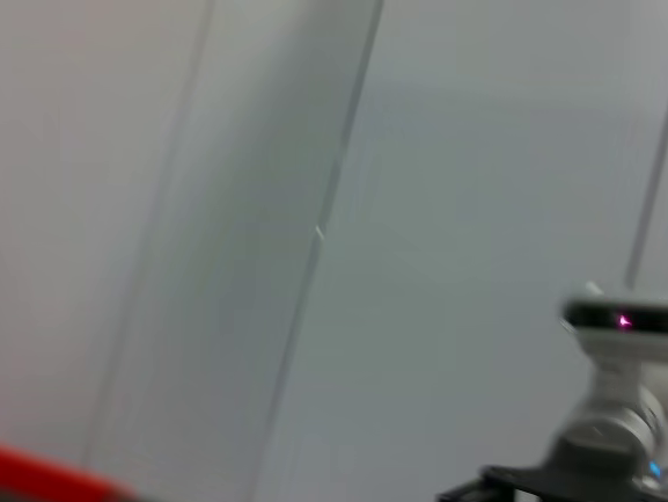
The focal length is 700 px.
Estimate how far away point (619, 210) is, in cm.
84.6
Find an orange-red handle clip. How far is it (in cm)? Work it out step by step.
Location: (19, 475)
Edge pixels: (23, 496), (34, 457)
Size in the image = sqrt((34 - 23)^2 + (496 - 457)^2) = 41 px
Real size ≈ 2.4 cm
Distance = focal length * real size / size in the image = 700 * 2.4 / 41 = 41.0 cm
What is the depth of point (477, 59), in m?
0.918
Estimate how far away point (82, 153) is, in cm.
53.5
